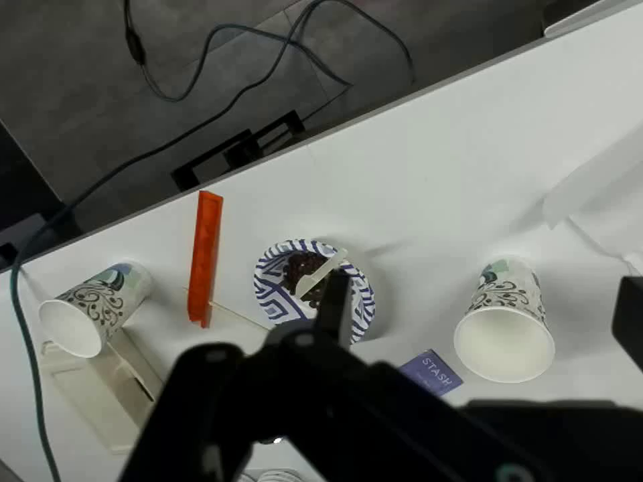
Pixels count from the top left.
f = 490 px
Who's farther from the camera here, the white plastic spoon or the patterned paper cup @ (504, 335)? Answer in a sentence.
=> Comparing the white plastic spoon with the patterned paper cup @ (504, 335), the object at greater depth is the white plastic spoon.
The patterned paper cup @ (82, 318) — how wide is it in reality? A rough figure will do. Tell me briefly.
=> Edge to edge, the patterned paper cup @ (82, 318) spans 0.08 meters.
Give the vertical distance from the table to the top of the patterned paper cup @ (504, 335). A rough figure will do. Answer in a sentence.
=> The top of the patterned paper cup @ (504, 335) is 0.11 meters above the table.
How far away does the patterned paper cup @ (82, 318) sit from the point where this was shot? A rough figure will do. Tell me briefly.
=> The depth of the patterned paper cup @ (82, 318) is 0.58 meters.
